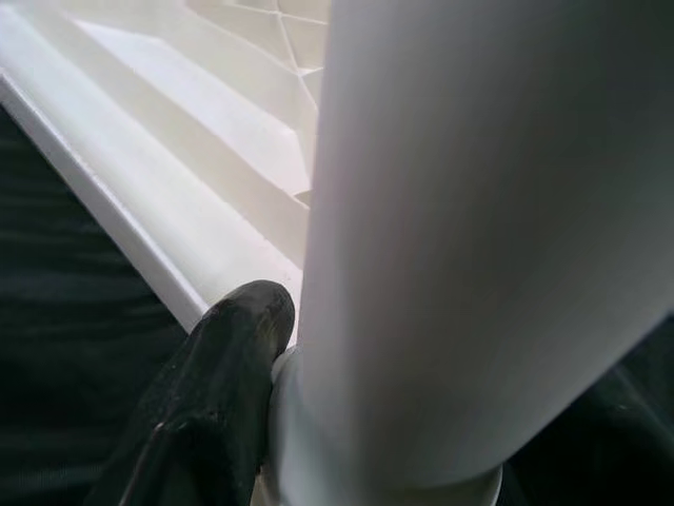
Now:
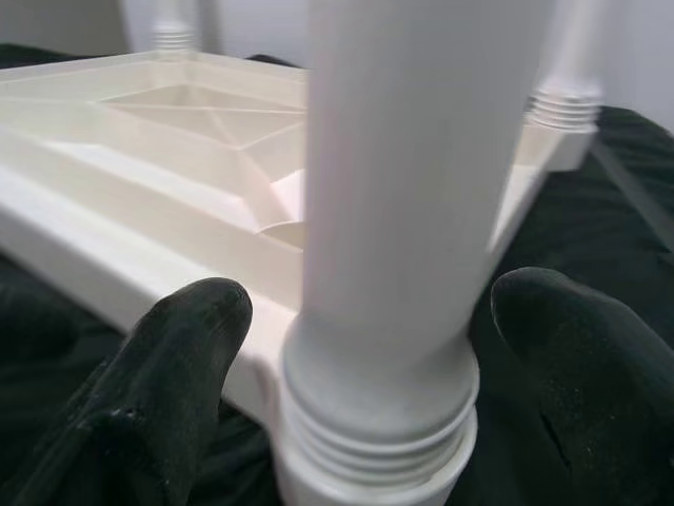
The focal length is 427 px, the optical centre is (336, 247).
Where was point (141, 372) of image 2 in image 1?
on the gripper
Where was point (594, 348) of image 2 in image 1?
out of view
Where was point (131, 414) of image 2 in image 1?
on the gripper
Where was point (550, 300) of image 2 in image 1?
on the gripper
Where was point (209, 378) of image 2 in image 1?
on the gripper
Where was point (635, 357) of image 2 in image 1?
out of view
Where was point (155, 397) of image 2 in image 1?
on the gripper
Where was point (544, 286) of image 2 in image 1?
on the gripper
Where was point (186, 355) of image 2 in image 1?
on the gripper
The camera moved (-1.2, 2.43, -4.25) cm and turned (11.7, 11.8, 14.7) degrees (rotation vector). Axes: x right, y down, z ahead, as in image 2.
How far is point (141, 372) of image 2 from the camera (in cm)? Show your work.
Match in image 1: it moves with the camera, so can't triangulate
Estimated depth ≈ 6.1 cm
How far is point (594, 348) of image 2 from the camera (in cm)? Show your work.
Match in image 1: out of view, so can't triangulate
Estimated depth ≈ 6.8 cm
